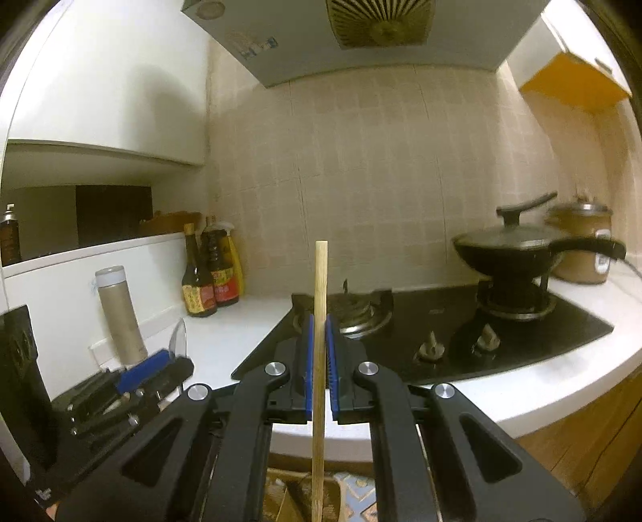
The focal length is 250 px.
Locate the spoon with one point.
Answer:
(179, 339)

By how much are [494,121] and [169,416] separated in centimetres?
99.6

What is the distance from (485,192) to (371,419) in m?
0.83

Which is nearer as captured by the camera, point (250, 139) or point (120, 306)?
point (120, 306)

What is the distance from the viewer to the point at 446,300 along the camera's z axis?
55.0 cm

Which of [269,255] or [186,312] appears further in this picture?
[269,255]

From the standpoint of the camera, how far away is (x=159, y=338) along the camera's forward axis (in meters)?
0.51

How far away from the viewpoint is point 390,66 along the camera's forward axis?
635mm

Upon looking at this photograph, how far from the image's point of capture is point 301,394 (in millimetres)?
73

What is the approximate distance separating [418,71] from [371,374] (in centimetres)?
94.0

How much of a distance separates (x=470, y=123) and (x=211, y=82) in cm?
102.5

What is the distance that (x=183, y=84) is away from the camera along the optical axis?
2.074 feet

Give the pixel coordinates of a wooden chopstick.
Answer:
(320,277)

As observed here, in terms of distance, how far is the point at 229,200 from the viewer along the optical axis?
0.84 metres

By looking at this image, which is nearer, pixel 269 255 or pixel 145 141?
pixel 145 141

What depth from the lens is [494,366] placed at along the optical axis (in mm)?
269

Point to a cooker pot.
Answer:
(581,245)

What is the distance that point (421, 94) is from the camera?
0.64 meters

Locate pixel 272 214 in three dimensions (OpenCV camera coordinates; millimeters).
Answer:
(-164, -162, 820)

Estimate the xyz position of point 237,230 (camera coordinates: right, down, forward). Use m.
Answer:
(-0.300, -0.113, 0.858)
